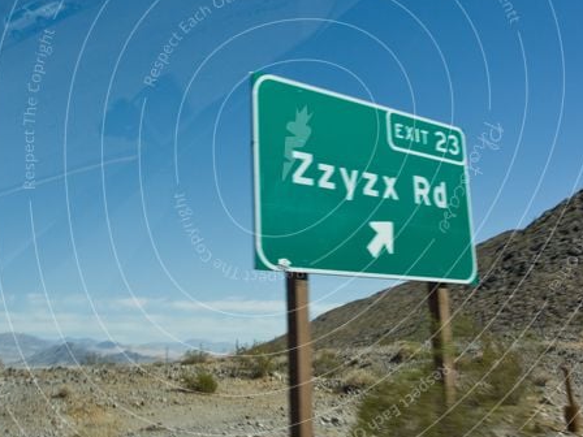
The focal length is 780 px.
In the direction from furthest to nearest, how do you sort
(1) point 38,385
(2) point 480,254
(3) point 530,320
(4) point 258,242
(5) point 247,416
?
(2) point 480,254 > (3) point 530,320 > (1) point 38,385 > (5) point 247,416 > (4) point 258,242

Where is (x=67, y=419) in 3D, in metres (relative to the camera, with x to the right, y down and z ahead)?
(-3.00, 2.68, 10.62)

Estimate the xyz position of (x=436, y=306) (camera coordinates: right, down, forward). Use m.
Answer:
(1.68, 1.01, 9.08)

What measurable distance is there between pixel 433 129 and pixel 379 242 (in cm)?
181

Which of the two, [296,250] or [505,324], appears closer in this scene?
[296,250]

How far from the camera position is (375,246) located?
795 cm

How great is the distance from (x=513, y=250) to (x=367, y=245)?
906 inches

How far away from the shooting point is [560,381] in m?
13.1

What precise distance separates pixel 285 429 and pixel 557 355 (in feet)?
25.2

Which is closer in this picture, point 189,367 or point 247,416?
point 247,416

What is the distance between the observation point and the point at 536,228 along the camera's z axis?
108 ft

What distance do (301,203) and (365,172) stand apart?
3.75 feet

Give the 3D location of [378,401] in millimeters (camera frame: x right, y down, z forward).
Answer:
(887, 1867, 8096)

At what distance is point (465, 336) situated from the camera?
9.11 meters

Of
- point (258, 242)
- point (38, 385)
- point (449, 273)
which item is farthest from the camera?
point (38, 385)

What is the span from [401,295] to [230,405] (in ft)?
41.6

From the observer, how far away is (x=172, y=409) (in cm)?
1230

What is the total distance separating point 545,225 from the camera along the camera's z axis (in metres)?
33.1

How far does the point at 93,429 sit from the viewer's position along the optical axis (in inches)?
383

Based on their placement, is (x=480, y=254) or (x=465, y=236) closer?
(x=465, y=236)

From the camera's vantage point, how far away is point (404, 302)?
2279 centimetres

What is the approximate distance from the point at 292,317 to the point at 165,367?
31.3 ft

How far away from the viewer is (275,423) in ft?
36.2
